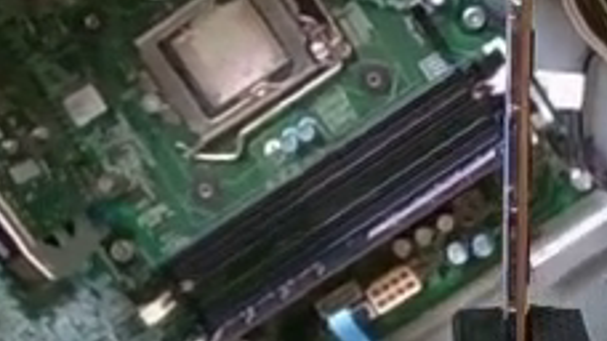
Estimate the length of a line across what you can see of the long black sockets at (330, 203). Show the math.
Actual size ≈ 3.7 cm
Endpoints: (309, 172), (363, 254)
Apparent size = √((363 - 309)² + (254 - 172)²) = 98 px
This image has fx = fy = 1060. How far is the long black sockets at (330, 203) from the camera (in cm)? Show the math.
Distance from the camera = focal length × actual size / apparent size = 1060 × 3.7 / 98 = 40.0 cm
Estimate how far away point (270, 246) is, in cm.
38.7
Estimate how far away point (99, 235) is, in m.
0.391
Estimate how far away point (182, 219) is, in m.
0.392
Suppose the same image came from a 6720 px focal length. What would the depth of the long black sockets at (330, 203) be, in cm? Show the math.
Distance from the camera = focal length × actual size / apparent size = 6720 × 3.7 / 98 = 253.7 cm
